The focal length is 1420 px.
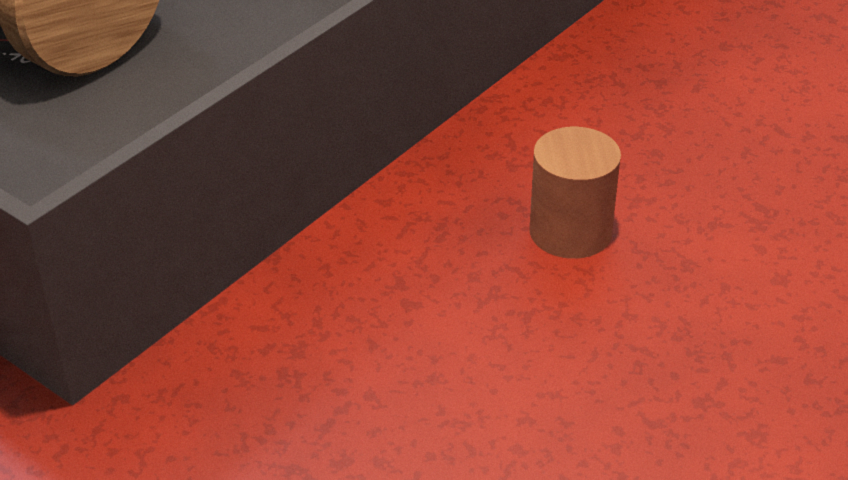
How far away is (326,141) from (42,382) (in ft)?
0.416

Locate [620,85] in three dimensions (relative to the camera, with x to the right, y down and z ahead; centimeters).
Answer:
(8.0, -6.3, 57.4)

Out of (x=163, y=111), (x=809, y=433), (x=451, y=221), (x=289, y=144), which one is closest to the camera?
(x=809, y=433)

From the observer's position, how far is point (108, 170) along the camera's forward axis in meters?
0.414

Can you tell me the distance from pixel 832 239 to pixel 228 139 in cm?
21.6

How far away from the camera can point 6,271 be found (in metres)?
0.422

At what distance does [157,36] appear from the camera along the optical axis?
23.52 inches

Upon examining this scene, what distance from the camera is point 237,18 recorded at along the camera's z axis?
23.92 inches

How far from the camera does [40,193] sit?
51.9 centimetres

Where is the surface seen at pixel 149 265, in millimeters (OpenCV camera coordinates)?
(-87, 8, 446)

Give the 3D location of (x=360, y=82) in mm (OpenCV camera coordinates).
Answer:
(-22, -55, 498)

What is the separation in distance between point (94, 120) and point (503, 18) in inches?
6.51

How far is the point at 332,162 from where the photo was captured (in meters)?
0.505

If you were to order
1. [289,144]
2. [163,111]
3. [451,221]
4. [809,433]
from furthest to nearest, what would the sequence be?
[163,111]
[451,221]
[289,144]
[809,433]

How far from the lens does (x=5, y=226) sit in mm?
406

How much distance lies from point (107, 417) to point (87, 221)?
0.218 ft

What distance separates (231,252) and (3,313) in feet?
0.256

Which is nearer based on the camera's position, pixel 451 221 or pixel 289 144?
pixel 289 144

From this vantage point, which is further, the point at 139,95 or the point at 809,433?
the point at 139,95

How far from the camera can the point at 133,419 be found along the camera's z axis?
0.441 metres

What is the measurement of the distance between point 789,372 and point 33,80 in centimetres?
31.9

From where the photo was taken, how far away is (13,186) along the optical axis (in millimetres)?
522
